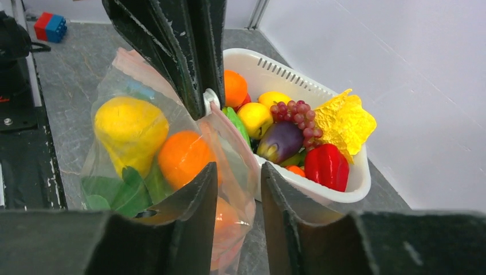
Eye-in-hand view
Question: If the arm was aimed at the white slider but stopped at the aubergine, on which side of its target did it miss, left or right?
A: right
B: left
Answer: A

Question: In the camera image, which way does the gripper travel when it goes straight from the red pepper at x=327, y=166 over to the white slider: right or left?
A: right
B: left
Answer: B

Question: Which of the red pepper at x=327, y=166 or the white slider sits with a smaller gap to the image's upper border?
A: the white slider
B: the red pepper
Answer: A

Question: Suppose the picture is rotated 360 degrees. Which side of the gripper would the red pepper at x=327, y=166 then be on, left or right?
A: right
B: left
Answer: A

